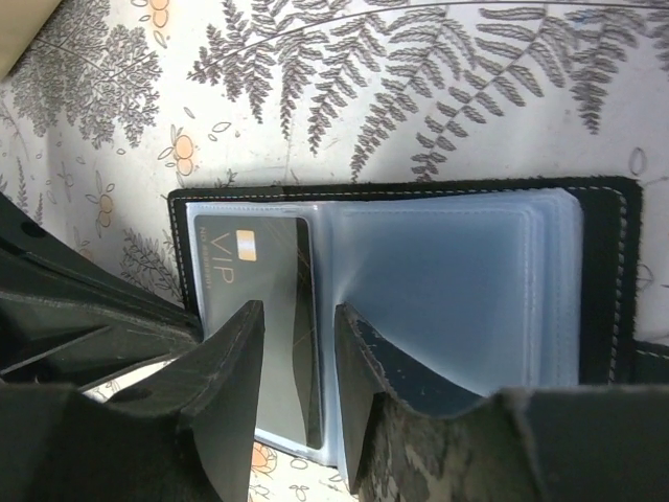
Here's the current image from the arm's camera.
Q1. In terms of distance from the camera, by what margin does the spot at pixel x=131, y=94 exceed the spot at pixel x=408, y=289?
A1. about 5.5 cm

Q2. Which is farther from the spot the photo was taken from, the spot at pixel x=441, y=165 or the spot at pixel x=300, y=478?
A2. the spot at pixel x=300, y=478

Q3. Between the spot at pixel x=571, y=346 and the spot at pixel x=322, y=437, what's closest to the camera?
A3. the spot at pixel x=571, y=346

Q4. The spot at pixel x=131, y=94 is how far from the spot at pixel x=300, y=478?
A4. about 17.7 cm

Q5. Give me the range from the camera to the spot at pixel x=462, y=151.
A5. about 13.2 cm

